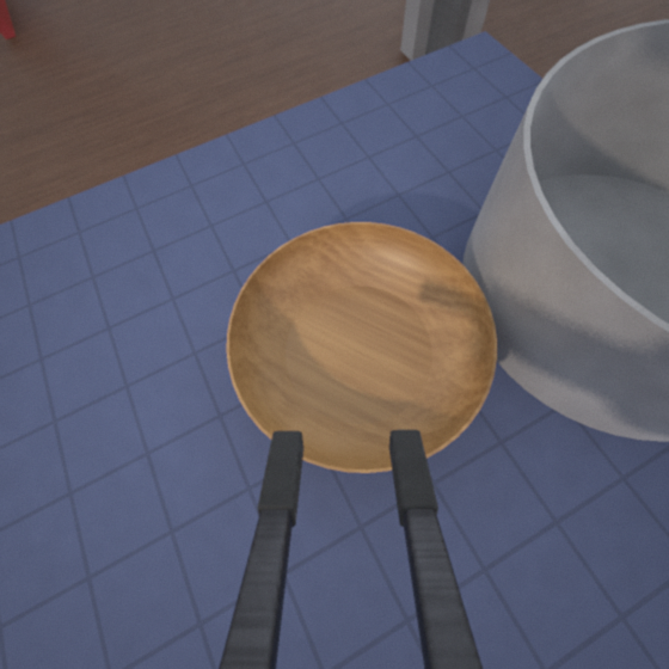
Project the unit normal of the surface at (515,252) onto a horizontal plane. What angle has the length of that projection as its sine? 90°
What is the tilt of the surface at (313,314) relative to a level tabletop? 0°
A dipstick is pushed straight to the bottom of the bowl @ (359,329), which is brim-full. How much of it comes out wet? 2.9 cm
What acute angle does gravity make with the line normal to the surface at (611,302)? 90°
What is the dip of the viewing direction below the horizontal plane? 67°
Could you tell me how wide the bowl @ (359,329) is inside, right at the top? 13.3 cm
